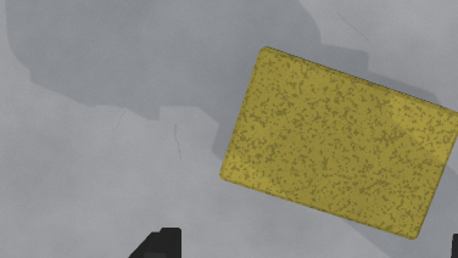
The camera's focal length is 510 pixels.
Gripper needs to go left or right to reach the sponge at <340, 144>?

right

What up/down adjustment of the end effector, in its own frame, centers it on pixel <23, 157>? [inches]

up by 0.1

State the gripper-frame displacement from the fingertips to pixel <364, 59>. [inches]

right by 1.2; up by 2.1; forward by 4.8

